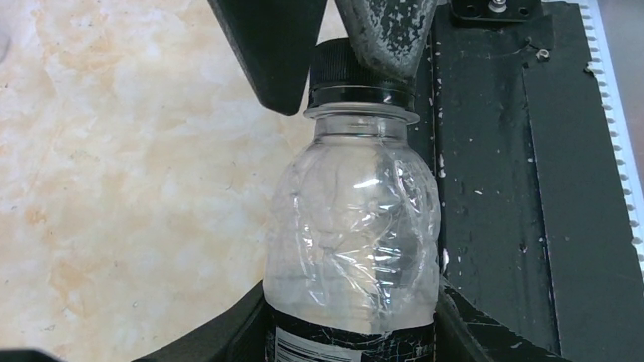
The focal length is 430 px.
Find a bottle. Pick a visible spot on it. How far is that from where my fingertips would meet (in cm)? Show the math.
Where the fingertips would meet: pixel (353, 283), depth ≈ 14.9 cm
Bottle: pixel (351, 269), depth ≈ 10.1 cm
Ahead = object depth - fingertip depth = 10.1 - 14.9 = -4.8 cm
Right of the fingertips ≈ -0.1 cm
Down from the fingertips ≈ -0.9 cm
Straight-line distance = √(ahead² + right² + down²) = √((-4.8)² + (-0.1)² + (-0.9)²) = 4.9 cm
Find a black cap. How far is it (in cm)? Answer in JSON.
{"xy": [342, 82], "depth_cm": 10.8}
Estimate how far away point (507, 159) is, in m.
0.280
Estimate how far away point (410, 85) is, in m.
0.113
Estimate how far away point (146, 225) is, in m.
0.259
